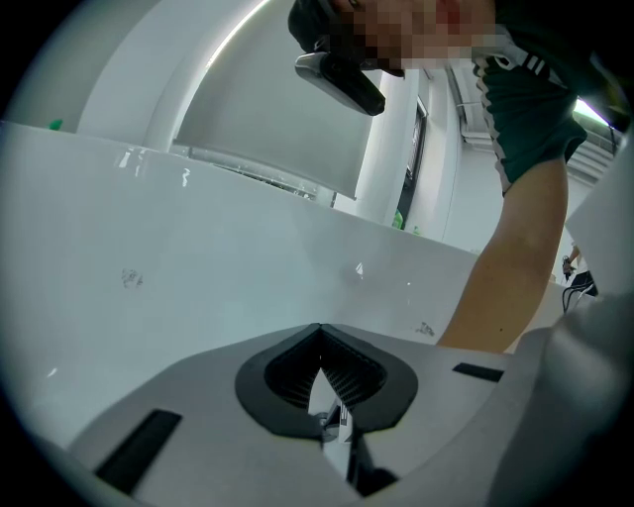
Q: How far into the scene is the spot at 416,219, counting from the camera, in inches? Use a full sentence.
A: The camera sees the spot at 416,219 at a depth of 47 inches.
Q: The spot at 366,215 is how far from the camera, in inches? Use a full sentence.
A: The z-distance from the camera to the spot at 366,215 is 29 inches.
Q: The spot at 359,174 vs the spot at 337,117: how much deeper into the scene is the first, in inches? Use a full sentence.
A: Seen from the camera, the spot at 359,174 lies further off than the spot at 337,117 by about 8 inches.
